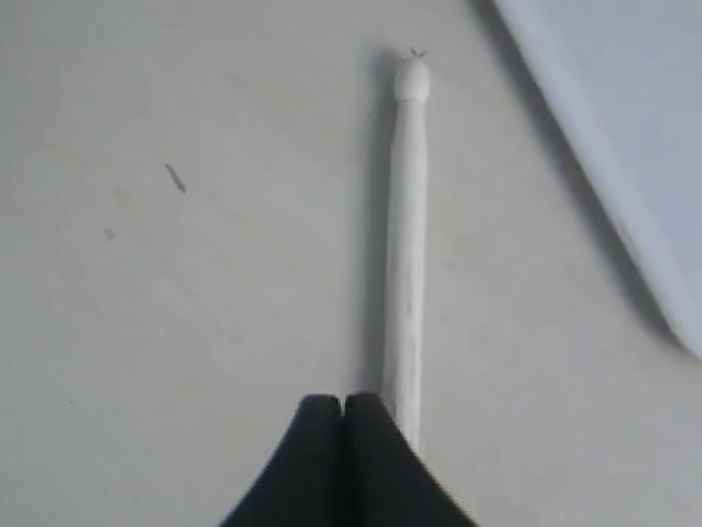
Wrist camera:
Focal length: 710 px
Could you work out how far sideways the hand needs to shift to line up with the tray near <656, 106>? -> 132 mm to the right
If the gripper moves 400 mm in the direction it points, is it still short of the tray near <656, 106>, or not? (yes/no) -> no
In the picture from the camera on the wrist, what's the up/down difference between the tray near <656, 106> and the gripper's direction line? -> 26 mm up
